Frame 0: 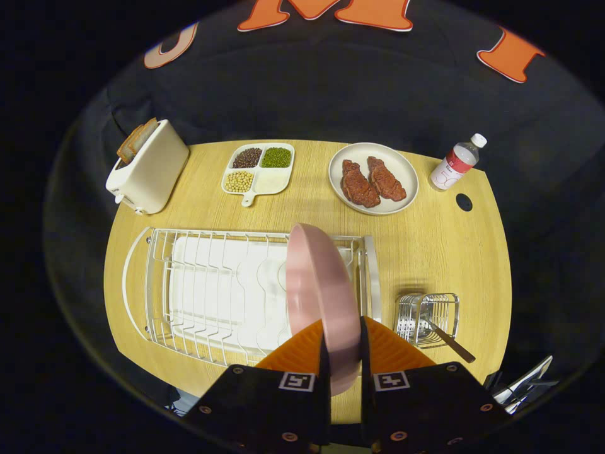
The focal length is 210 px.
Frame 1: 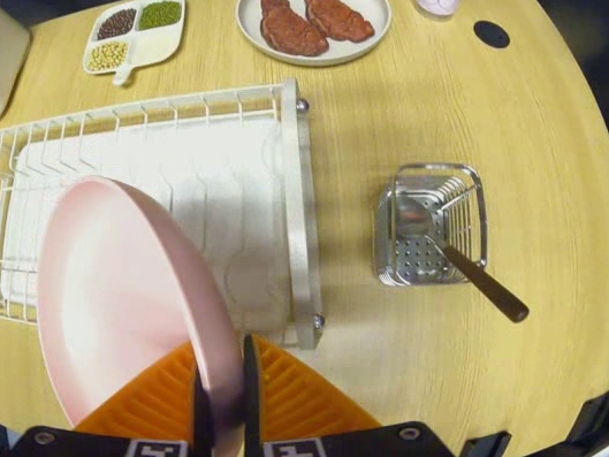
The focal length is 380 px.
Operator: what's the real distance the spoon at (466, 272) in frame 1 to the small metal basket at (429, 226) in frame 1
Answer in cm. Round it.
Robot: About 9 centimetres
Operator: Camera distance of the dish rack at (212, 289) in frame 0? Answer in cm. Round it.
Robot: About 34 centimetres
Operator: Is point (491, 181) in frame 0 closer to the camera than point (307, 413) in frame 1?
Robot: Nope
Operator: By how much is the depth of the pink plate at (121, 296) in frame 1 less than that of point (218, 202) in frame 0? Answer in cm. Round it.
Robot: 22 centimetres
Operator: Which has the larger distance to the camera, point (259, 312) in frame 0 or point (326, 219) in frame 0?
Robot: Point (326, 219) in frame 0
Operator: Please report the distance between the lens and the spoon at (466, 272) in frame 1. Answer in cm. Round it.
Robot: About 24 centimetres
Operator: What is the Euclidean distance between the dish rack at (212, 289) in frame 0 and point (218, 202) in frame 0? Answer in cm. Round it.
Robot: About 21 centimetres
